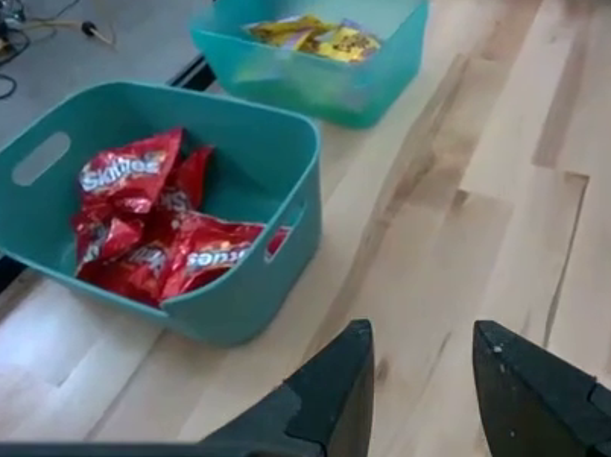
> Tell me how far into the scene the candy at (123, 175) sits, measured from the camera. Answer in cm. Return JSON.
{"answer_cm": 33.4}
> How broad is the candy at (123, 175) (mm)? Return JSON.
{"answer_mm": 67}
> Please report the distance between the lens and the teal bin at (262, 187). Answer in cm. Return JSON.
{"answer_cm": 36.4}
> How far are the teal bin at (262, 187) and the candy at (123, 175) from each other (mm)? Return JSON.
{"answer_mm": 93}
